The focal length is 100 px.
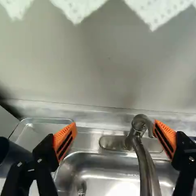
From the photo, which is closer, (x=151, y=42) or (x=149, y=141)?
(x=151, y=42)

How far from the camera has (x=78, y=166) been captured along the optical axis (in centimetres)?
46.1

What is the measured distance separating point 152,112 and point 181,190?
0.339 m

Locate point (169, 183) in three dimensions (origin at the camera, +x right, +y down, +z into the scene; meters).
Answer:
(0.347, 0.423, 0.405)

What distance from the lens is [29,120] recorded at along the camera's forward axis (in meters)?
0.487

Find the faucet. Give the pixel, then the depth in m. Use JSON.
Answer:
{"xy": [146, 169], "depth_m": 0.162}

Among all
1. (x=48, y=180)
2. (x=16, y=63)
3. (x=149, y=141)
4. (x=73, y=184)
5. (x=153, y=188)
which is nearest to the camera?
(x=48, y=180)

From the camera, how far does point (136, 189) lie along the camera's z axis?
1.375 ft

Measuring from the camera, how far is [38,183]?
0.090m

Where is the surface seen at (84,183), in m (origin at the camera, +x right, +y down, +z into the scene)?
(-0.063, 0.408, 0.462)

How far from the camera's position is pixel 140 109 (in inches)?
14.89

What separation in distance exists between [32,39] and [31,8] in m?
0.064

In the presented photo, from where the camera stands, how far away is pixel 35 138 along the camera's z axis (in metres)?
0.449

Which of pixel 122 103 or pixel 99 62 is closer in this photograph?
pixel 99 62

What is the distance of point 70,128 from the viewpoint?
0.549 feet

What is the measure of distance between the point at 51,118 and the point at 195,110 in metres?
0.613

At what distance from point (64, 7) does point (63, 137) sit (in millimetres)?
237

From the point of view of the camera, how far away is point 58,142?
134 millimetres
